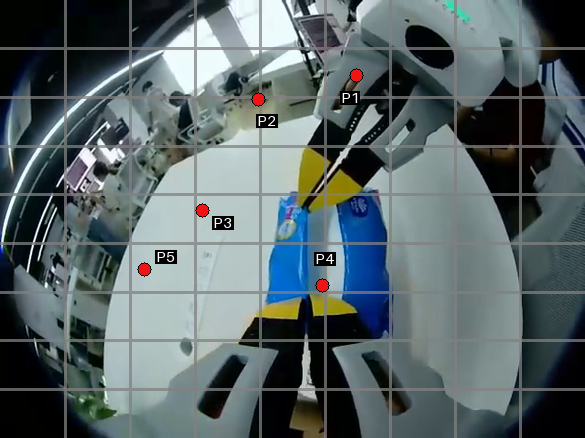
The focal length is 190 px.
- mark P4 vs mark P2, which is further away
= mark P2
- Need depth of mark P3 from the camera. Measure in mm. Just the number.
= 486
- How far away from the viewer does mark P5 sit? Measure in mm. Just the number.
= 442
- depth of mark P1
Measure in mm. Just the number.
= 93
